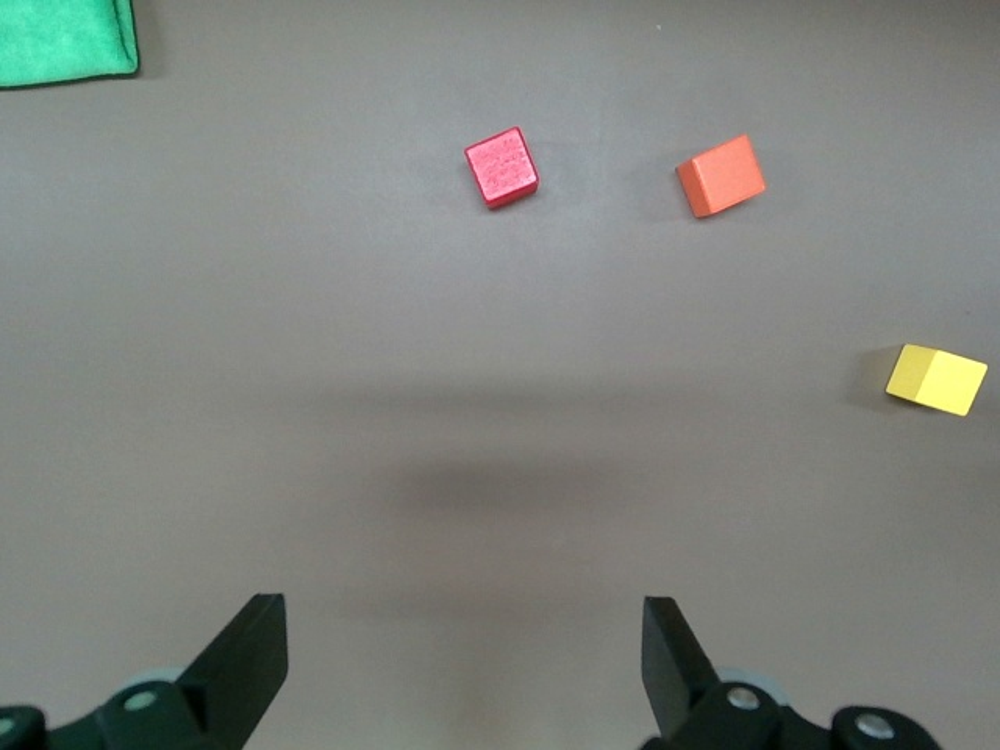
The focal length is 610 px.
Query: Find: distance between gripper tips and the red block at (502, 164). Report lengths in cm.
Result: The straight-line distance between the gripper tips and the red block at (502, 164) is 41.9 cm.
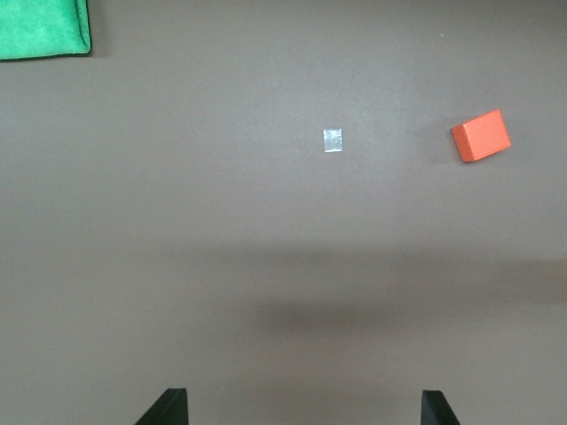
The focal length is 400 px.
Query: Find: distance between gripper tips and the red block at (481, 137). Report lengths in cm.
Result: The straight-line distance between the gripper tips and the red block at (481, 137) is 43.5 cm.
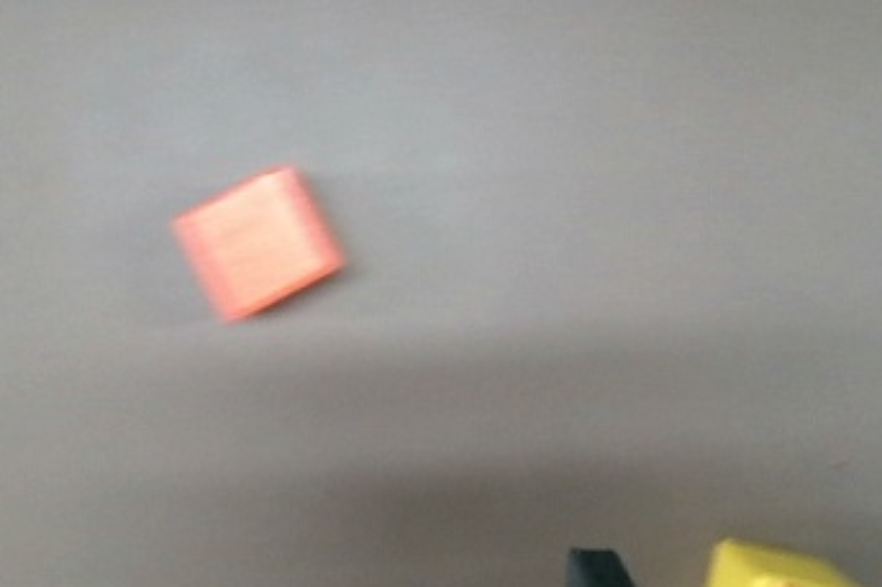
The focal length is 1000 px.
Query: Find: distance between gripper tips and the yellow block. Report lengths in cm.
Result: The straight-line distance between the gripper tips and the yellow block is 32.5 cm.
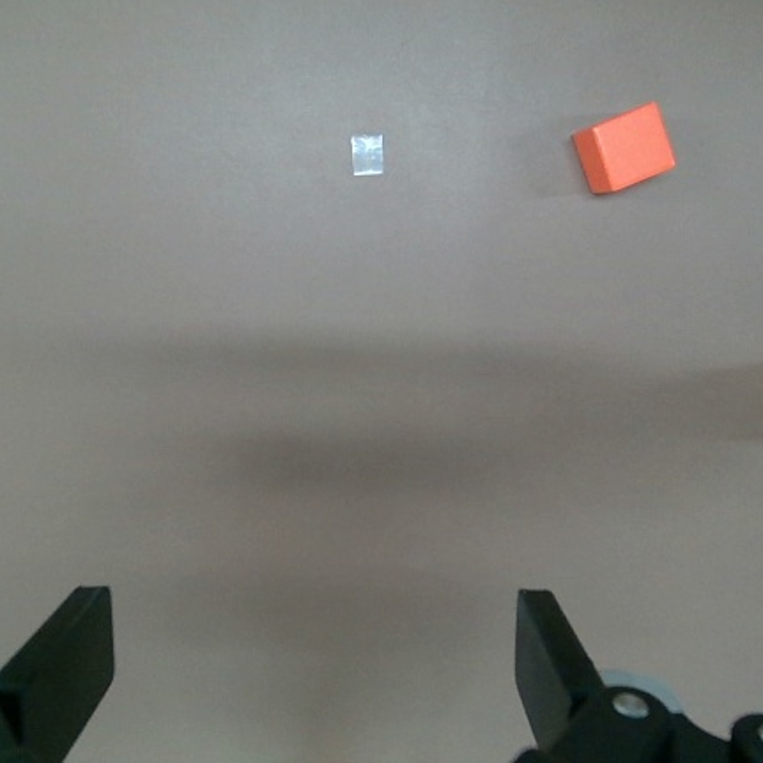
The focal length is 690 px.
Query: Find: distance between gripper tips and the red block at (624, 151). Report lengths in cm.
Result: The straight-line distance between the gripper tips and the red block at (624, 151) is 43.5 cm.
